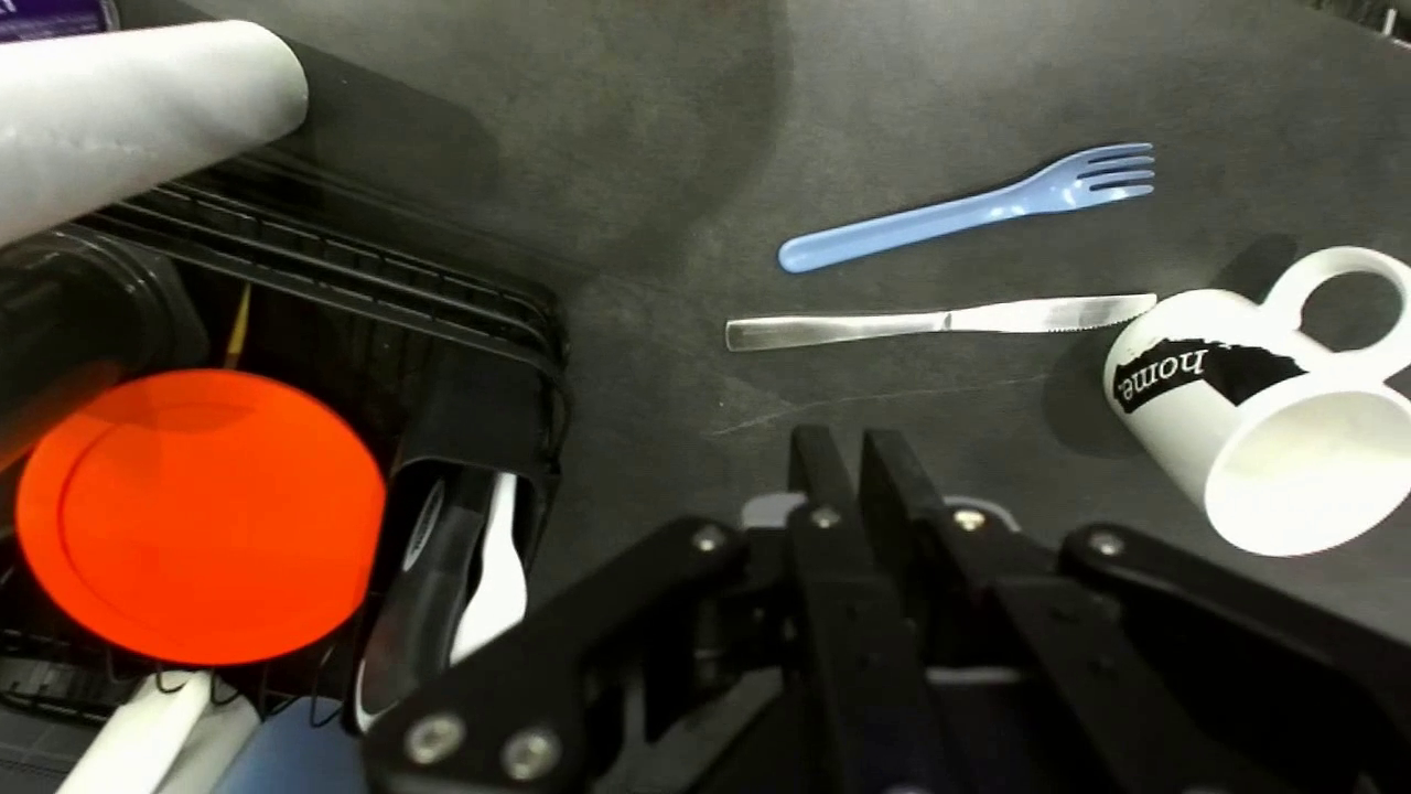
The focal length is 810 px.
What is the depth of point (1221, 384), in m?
0.358
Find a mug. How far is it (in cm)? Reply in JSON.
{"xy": [1266, 417], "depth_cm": 33.2}
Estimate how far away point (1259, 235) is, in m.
0.396
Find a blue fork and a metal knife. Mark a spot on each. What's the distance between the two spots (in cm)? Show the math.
Blue fork: at (1099, 174), depth ≈ 38.0 cm
Metal knife: at (1041, 315), depth ≈ 41.8 cm
Offset in the image plane ≈ 6.3 cm
Depth offset = 41.8 − 38.0 = 3.8 cm
Straight-line distance = √(offset in the image plane² + depth offset²) = √(6.3² + 3.8²) = 7.4 cm
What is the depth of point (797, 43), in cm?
35.7
